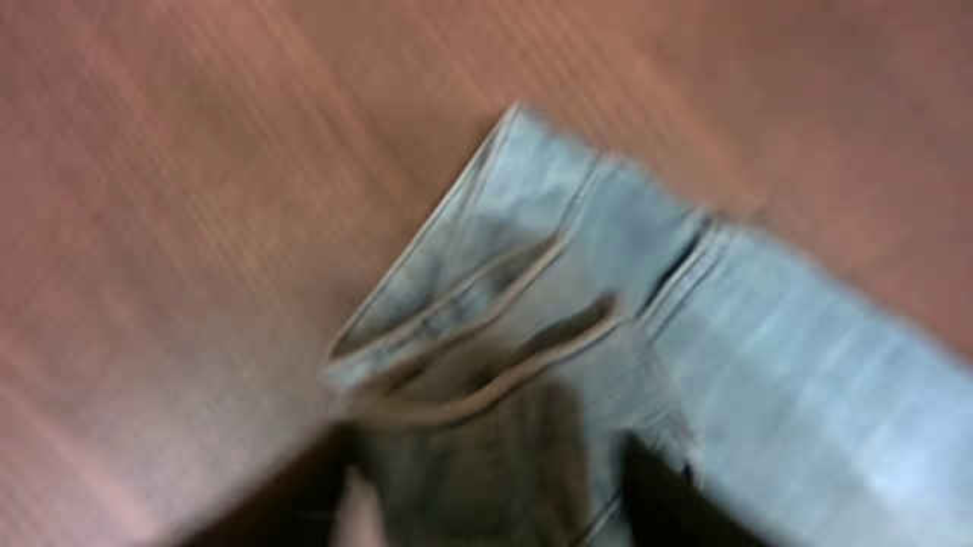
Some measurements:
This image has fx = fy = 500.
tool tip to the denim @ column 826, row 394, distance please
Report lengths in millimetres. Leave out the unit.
196
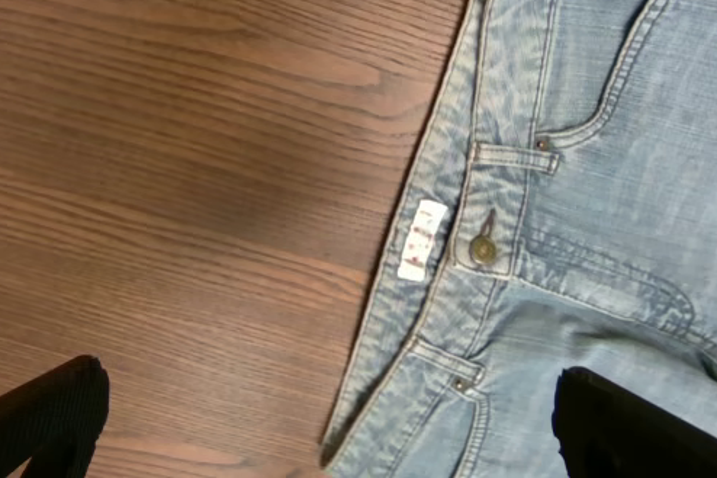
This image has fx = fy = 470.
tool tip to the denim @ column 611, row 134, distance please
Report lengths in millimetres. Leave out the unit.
275
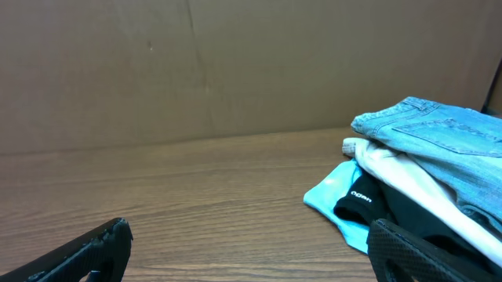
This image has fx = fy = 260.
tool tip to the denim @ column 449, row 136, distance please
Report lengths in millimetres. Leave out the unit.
419
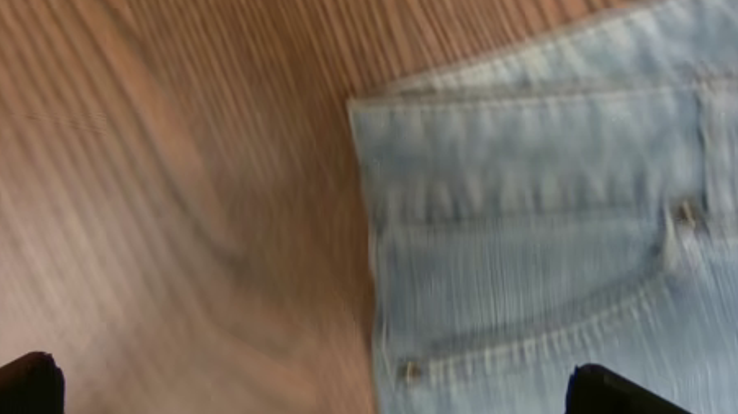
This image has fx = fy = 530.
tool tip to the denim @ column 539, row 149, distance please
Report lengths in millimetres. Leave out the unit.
138
